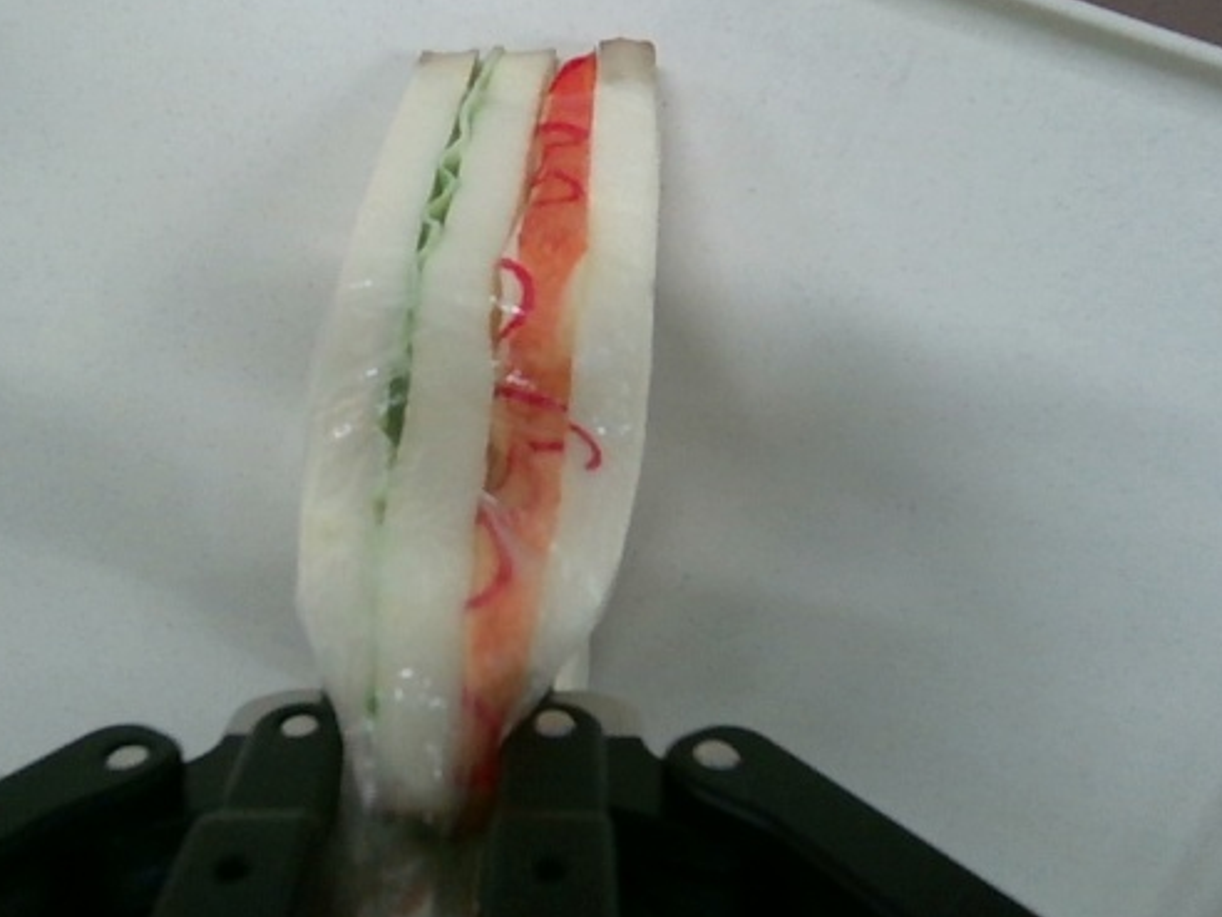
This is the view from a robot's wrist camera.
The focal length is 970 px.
The tray seen at 53,277 lies, in relation to the sandwich, on the left side of it in the image.
Pushing the sandwich to the tray seen at 53,277 moves it, in depth from the camera, farther
